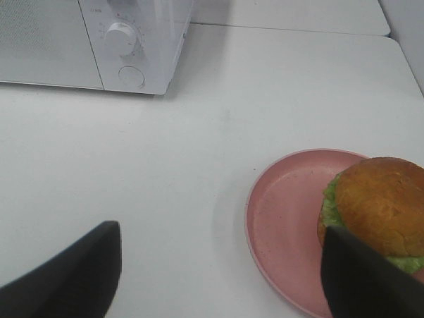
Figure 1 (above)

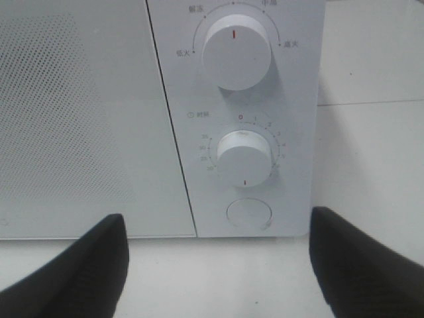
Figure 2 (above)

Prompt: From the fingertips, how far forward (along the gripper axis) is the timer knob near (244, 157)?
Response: roughly 3.6 inches

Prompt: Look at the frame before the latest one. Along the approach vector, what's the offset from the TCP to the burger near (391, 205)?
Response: roughly 6.4 inches

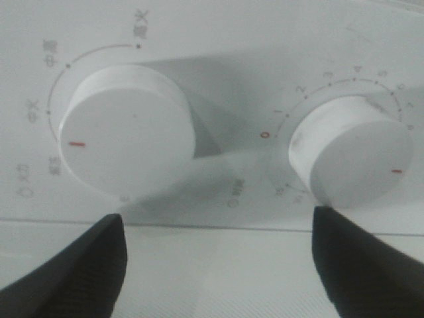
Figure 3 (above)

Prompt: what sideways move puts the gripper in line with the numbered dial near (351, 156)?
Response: right 1.8 inches

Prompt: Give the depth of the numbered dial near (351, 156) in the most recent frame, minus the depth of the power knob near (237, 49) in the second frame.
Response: -2.4 inches

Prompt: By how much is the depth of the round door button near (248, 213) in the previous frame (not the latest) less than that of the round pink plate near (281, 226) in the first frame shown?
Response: 5.1 inches

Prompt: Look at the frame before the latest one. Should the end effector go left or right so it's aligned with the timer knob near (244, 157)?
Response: right

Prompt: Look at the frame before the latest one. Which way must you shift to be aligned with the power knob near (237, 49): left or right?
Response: right

